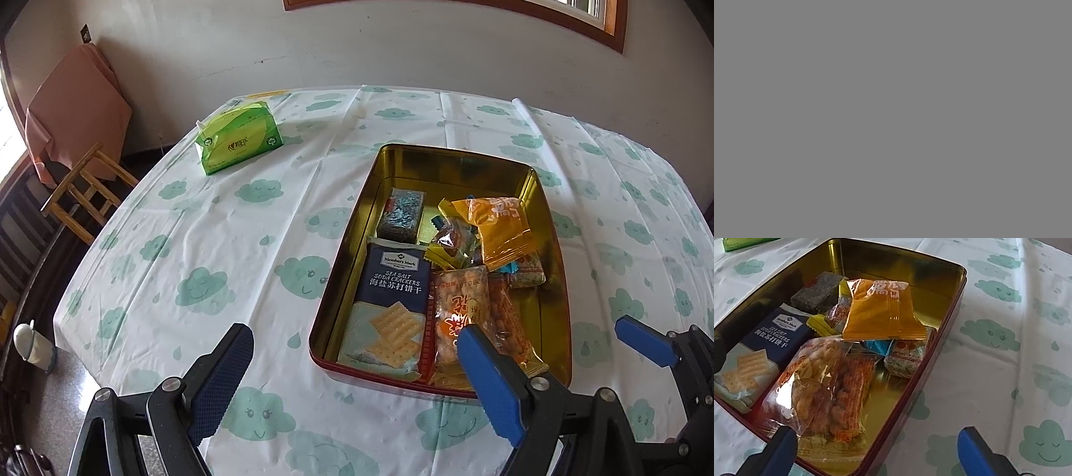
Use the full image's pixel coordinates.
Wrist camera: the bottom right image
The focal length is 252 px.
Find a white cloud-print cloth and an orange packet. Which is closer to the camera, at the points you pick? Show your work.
White cloud-print cloth: at (1065, 363), depth ≈ 21.9 cm
Orange packet: at (881, 315), depth ≈ 19.3 cm
Comparison: 19.3 < 21.9
Closer: orange packet
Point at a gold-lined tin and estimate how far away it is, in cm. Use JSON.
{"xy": [905, 258], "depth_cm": 26.9}
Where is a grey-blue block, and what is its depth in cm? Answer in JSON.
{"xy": [818, 293], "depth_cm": 24.9}
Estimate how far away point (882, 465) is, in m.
0.170
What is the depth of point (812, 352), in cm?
18.8
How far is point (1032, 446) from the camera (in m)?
0.168
